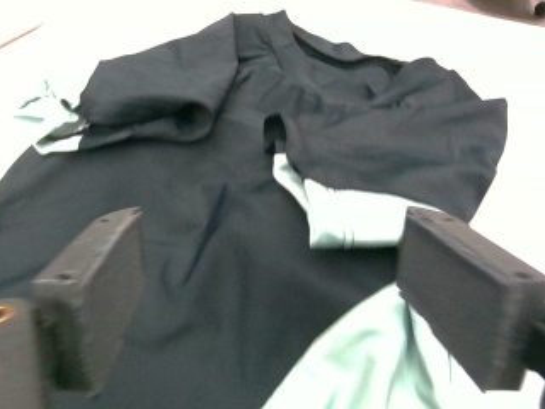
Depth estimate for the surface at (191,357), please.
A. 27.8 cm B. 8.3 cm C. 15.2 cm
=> C.
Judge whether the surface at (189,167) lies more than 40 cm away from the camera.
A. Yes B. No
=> B.
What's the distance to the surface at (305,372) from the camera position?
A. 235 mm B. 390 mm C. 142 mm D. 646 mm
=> C.
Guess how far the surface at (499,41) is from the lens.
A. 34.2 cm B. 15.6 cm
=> A.
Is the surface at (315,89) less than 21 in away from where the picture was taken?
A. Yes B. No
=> A.
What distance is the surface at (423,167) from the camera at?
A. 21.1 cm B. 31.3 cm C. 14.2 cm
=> A.
